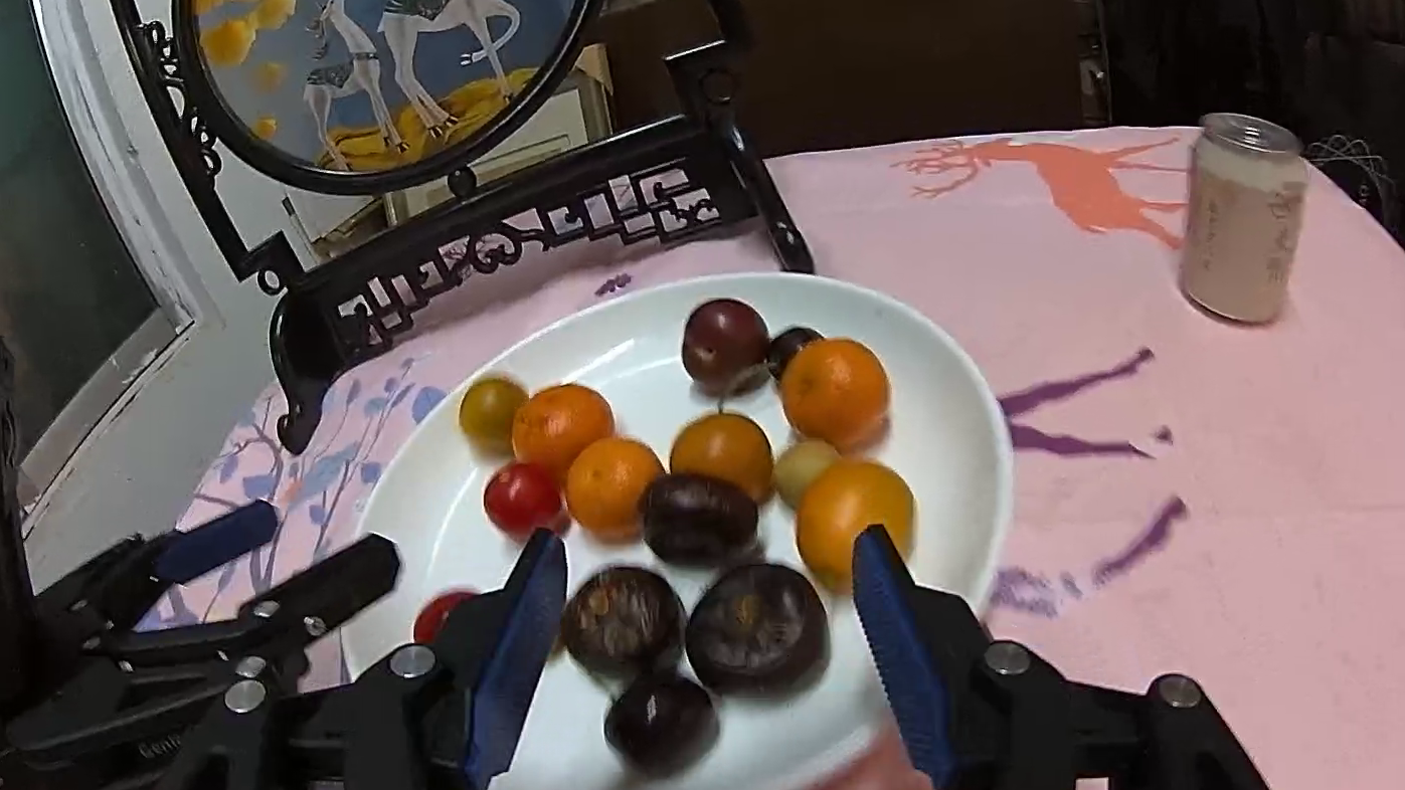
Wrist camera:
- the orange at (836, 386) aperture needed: 4.0 centimeters
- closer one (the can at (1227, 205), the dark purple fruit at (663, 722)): The dark purple fruit
